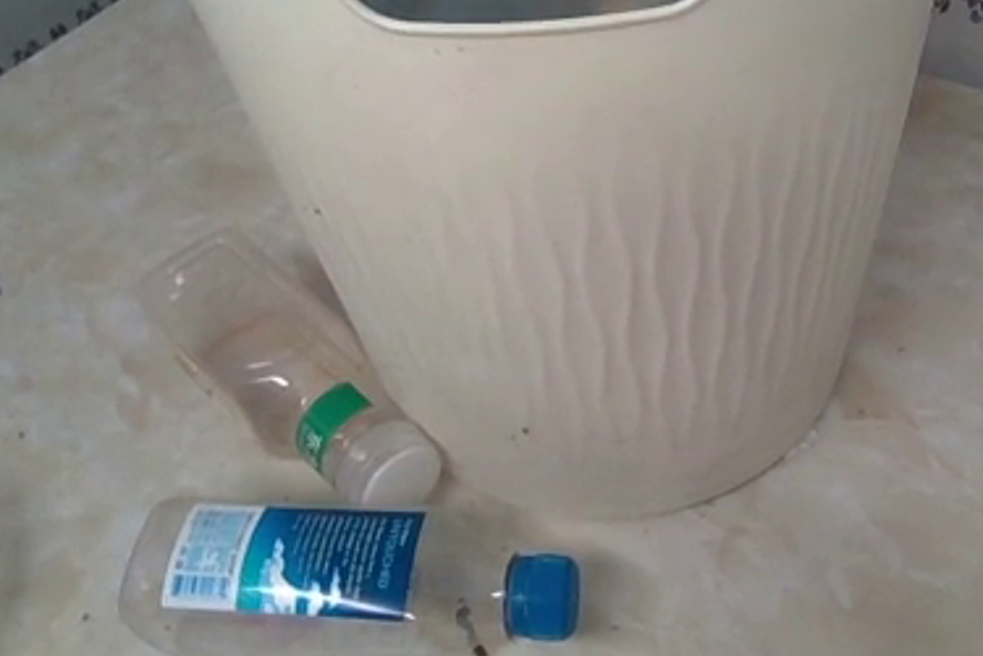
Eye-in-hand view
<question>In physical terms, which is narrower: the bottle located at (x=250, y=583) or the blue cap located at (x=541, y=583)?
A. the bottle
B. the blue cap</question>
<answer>B</answer>
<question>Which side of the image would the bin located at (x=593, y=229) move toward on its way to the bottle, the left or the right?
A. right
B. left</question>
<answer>B</answer>
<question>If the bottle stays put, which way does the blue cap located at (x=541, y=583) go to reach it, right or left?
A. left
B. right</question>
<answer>A</answer>
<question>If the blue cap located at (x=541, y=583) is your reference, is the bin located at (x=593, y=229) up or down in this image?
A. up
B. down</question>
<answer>A</answer>
